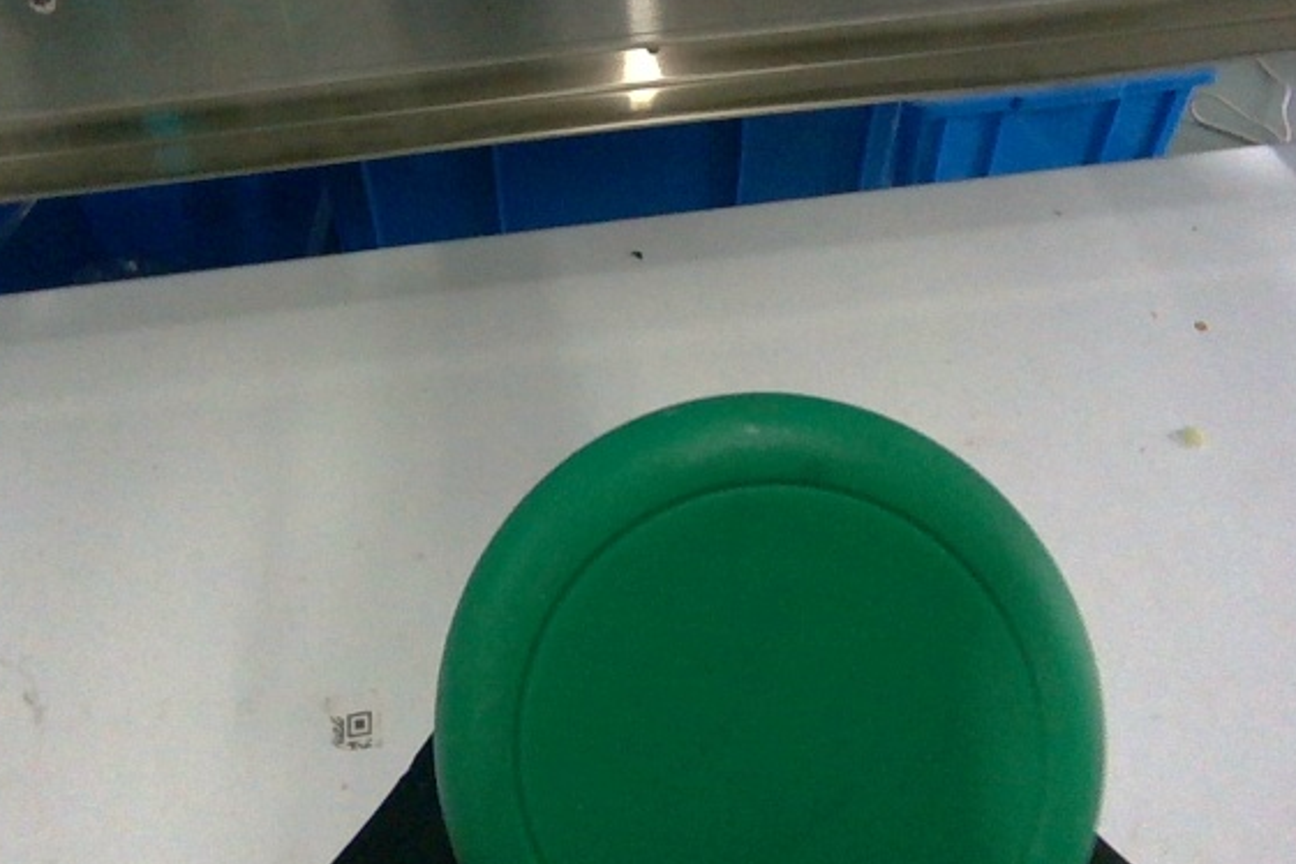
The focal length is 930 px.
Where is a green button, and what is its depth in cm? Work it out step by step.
Position in the image: (770, 673)
Edge pixels: (442, 665), (1096, 665)
Size in pixels = 1096 - 442 = 654 px
Actual size: about 4.7 cm
Distance = focal length * actual size / size in pixels = 930 * 4.7 / 654 = 6.7 cm
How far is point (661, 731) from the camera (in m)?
0.064
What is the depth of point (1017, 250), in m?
0.421
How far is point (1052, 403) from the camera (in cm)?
36.6
